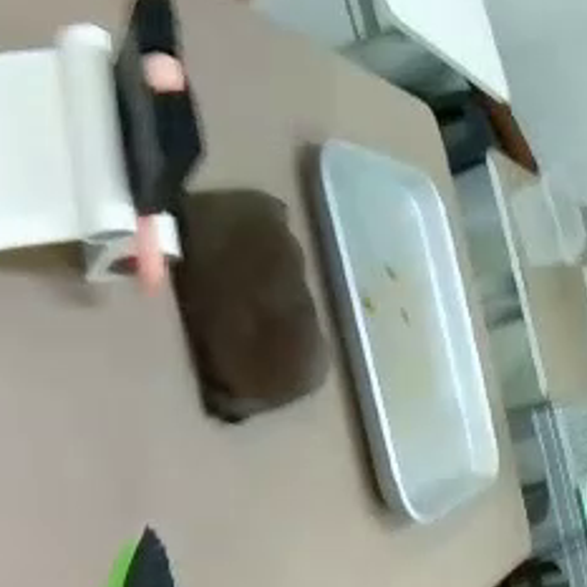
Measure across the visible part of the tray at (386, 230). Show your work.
Physical size ≈ 36.7 cm
Edge pixels: (364, 149), (451, 509)
Size in the image = √((451 − 364)² + (509 − 149)²) = 370 px
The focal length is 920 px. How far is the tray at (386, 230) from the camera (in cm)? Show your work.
Depth = focal length × physical size ÷ size in the image = 920 × 36.7 ÷ 370 = 91.3 cm
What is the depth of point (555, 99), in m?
3.96
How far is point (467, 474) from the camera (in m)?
0.96
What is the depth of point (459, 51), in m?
1.48
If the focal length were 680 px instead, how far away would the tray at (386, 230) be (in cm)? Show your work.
Depth = focal length × physical size ÷ size in the image = 680 × 36.7 ÷ 370 = 67.4 cm
